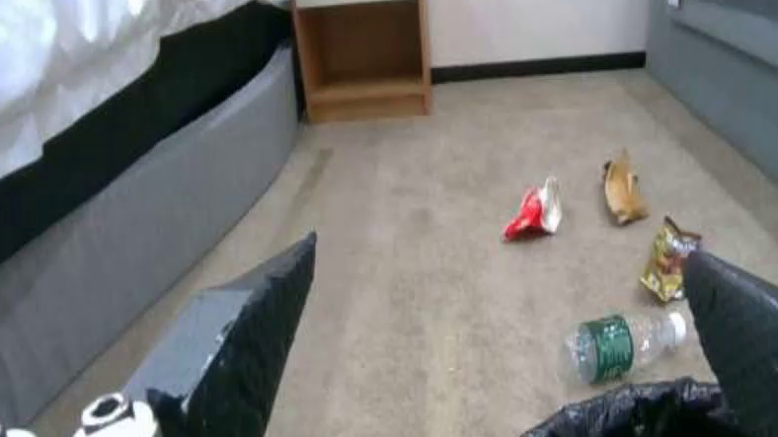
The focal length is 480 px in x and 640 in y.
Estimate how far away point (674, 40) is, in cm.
152.7
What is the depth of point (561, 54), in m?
1.835
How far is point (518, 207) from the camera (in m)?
1.060
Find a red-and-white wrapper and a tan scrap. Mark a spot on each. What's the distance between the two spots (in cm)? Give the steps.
Red-and-white wrapper: at (532, 212), depth ≈ 93.8 cm
Tan scrap: at (623, 189), depth ≈ 100.9 cm
Gap in the image plane ≈ 20.5 cm
Depth gap = 100.9 − 93.8 = 7.1 cm
Distance = √(gap in the image plane² + depth gap²) = √(20.5² + 7.1²) = 21.7 cm
